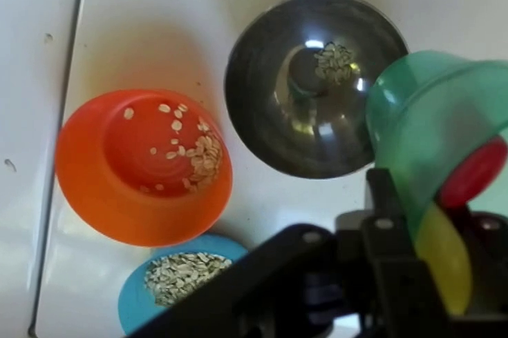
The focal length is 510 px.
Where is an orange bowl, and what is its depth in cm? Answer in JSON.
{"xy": [133, 212], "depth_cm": 38.8}
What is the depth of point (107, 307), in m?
0.45
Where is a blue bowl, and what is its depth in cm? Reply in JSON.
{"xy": [135, 299], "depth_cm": 41.1}
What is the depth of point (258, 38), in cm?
30.6
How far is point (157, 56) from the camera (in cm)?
36.5
